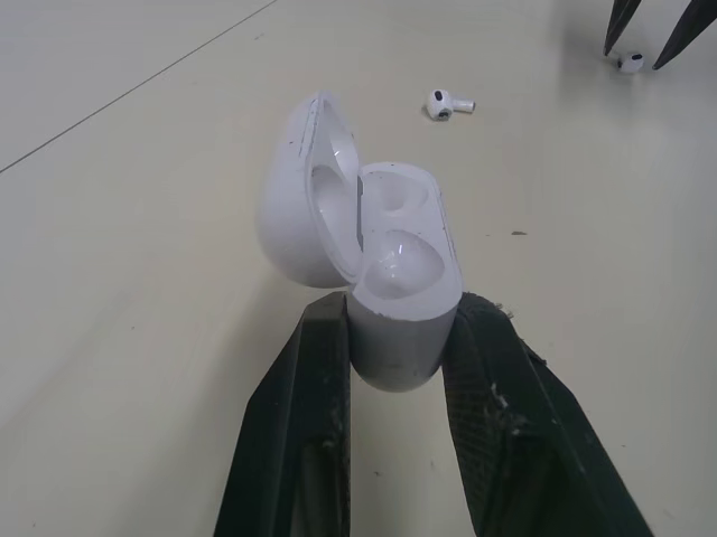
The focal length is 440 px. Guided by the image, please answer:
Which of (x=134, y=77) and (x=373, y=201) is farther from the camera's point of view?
(x=134, y=77)

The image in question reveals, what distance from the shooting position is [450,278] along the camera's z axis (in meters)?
0.080

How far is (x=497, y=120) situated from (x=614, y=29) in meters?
0.107

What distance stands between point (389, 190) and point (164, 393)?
3.95 inches

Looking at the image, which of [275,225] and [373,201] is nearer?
[275,225]

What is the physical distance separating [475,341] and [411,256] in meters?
0.021

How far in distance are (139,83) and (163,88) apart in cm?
1.5

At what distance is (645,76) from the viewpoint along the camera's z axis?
0.299 meters

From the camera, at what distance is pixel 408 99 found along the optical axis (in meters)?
0.254

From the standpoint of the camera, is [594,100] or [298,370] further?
[594,100]

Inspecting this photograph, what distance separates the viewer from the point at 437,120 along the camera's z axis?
24.5cm

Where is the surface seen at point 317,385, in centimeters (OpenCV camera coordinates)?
(-0.6, 1.7, 6.5)

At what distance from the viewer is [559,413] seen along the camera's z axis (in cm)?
6.3

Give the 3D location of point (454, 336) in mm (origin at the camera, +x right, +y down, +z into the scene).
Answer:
(17, 12, 80)

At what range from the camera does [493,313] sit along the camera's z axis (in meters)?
0.077

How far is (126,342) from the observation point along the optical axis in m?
0.152

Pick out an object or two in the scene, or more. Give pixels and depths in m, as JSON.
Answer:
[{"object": "case", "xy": [398, 269], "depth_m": 0.081}]

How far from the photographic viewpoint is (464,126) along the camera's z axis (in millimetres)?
243
